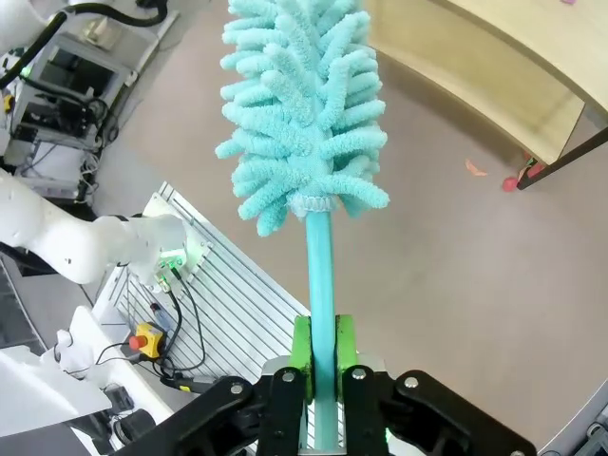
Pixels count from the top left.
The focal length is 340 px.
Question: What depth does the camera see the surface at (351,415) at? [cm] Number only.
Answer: 8.5

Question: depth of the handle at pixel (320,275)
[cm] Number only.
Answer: 12.4

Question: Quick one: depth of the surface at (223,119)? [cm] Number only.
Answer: 67.3

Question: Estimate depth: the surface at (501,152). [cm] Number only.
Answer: 49.8

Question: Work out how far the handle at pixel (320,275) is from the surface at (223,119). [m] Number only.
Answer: 0.630

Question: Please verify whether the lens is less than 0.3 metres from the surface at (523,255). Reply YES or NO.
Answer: NO.

